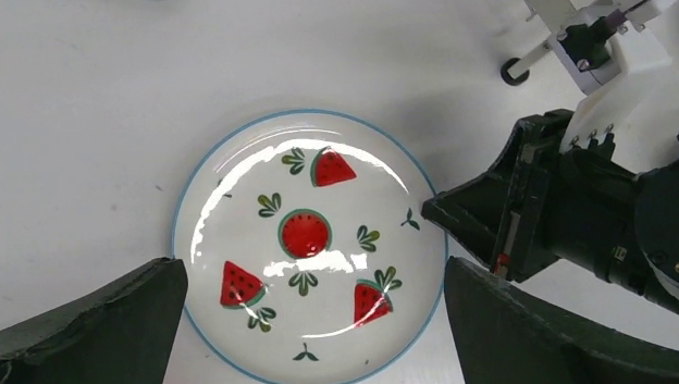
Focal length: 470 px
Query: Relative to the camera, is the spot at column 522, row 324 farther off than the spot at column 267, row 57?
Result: Nope
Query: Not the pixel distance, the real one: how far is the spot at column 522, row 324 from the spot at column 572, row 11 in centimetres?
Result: 33.6cm
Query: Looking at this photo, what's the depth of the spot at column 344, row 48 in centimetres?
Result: 40.0cm
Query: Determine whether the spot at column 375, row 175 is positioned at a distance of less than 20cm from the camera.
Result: Nope
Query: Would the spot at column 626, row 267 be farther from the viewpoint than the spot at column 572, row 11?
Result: Nope
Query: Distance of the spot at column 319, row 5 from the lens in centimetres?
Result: 40.3cm
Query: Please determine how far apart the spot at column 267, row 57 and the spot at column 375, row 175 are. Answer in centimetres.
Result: 13.1cm
